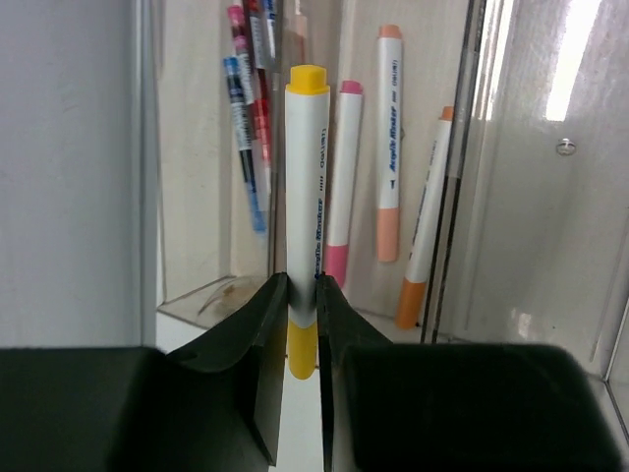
Q: Tell me how far into the scene the spot at column 412, row 54 sits, measured from the camera. I need it in cm.
A: That's 19.7 centimetres.
Q: Which is the far one, the spot at column 585, row 143 or the spot at column 405, row 109?
A: The spot at column 405, row 109 is more distant.
Q: Report the depth value at the spot at column 94, row 322. I need it in cm.
A: Estimated at 37.5 centimetres.
Q: Which is the more faraway one, the spot at column 46, row 54 or the spot at column 120, row 195?
A: The spot at column 120, row 195, by depth.
Q: What is the distance between the camera and the spot at column 26, row 272, in cm?
A: It's roughly 31.0 centimetres from the lens.
Q: Kindly provide the distance between the spot at column 405, row 109 and the spot at column 585, row 143. I need it in cm.
A: 8.5 centimetres or so.
